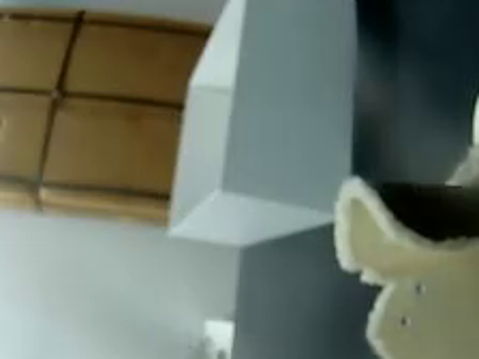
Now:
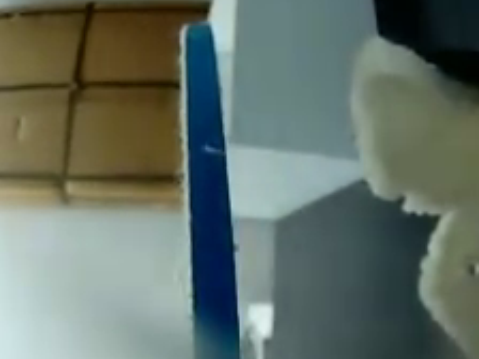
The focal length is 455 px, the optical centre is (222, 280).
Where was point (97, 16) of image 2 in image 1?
[85, 27]
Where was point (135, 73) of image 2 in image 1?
[117, 88]
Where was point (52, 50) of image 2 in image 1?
[38, 56]
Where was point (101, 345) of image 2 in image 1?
[62, 348]
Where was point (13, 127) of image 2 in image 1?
out of view
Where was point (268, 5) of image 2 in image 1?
[264, 68]
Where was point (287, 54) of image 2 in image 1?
[276, 114]
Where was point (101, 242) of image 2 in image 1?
[69, 249]
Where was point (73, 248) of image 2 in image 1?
[42, 253]
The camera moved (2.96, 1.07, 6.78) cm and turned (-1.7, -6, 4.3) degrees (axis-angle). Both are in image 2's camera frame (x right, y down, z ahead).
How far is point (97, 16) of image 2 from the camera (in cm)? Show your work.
Match in image 1: (85, 27)
Lens distortion: too large to triangulate
Depth ≈ 146.4 cm
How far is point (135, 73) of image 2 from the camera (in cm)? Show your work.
Match in image 1: (117, 88)
Lens distortion: too large to triangulate
Depth ≈ 146.4 cm
